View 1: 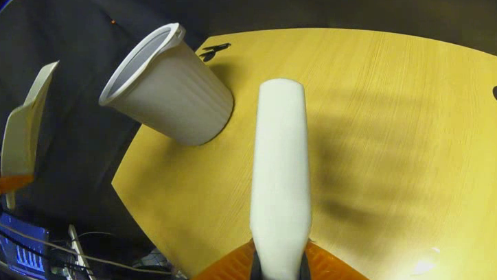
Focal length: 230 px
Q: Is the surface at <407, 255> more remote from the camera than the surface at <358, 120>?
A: No.
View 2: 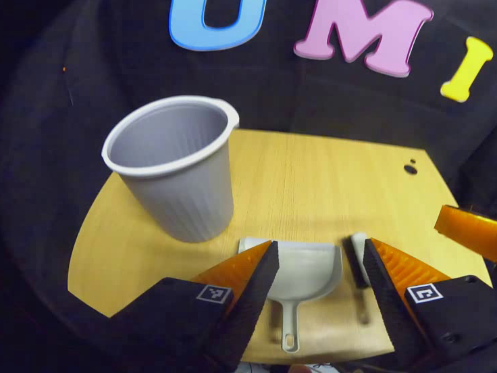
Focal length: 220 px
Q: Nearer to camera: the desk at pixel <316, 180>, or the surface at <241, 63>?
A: The surface at <241, 63>.
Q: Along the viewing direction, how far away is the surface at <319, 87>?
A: 15.0 inches.
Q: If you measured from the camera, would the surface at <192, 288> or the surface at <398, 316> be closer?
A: The surface at <398, 316>.
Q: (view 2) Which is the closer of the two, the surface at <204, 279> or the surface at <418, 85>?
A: The surface at <204, 279>.
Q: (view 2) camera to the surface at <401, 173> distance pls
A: 18.1 inches.
